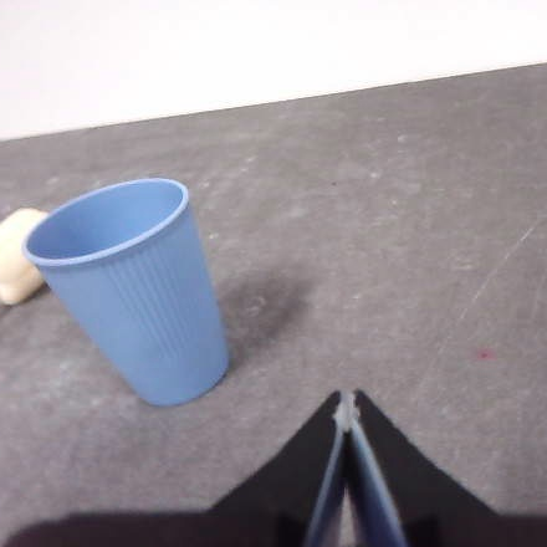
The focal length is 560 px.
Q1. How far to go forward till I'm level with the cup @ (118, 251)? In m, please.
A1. 0.120 m in the pointing direction.

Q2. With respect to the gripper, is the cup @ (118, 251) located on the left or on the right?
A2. Left, I think.

